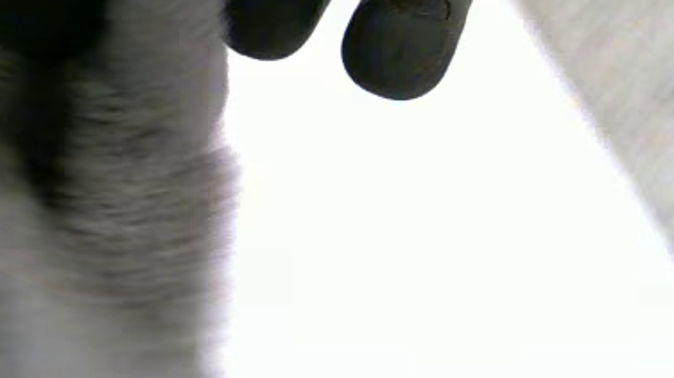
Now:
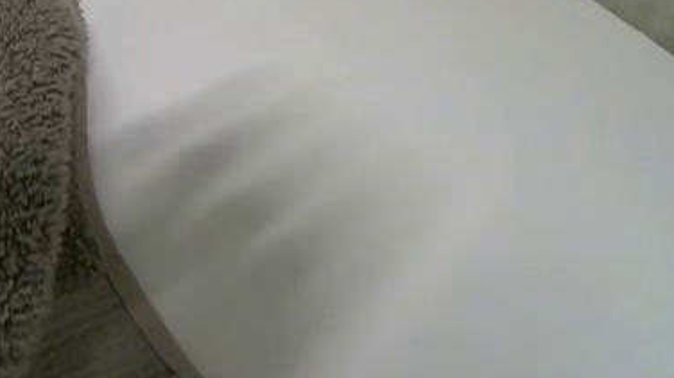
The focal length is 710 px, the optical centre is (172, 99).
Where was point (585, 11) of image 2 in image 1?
[610, 190]
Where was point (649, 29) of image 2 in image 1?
[663, 230]
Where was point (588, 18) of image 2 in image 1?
[611, 200]
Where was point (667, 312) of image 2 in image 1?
out of view
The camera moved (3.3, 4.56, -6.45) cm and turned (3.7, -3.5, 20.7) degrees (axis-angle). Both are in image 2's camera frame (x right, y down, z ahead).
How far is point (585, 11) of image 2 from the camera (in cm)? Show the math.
In image 1: (610, 190)
Lens distortion: small
Corrected for the turn = (610, 190) rotated by (-3.7, 3.5, -20.7) degrees = (686, 64)
Disparity in x = 686 − 585 = 101 px
Pixels from centre = 686 − 172 = 514 px
Depth = (focal length × move right − pixels from centre × move ahead) ÷ disparity = (710 × 3.3 − 514 × (-6.45)) ÷ 101 = (2343 − (-3315.3)) ÷ 101 = 5658.3 ÷ 101 = 56.0 cm
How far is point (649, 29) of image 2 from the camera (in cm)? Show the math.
In image 1: (663, 230)
Lens distortion: small
Corrected for the turn = (663, 230) rotated by (-3.7, 3.5, -20.7) degrees = (757, 83)
Disparity in x = 757 − 649 = 108 px
Pixels from centre = 757 − 172 = 585 px
Depth = (focal length × move right − pixels from centre × move ahead) ÷ disparity = (710 × 3.3 − 585 × (-6.45)) ÷ 108 = (2343 − (-3773.25)) ÷ 108 = 6116.25 ÷ 108 = 56.6 cm
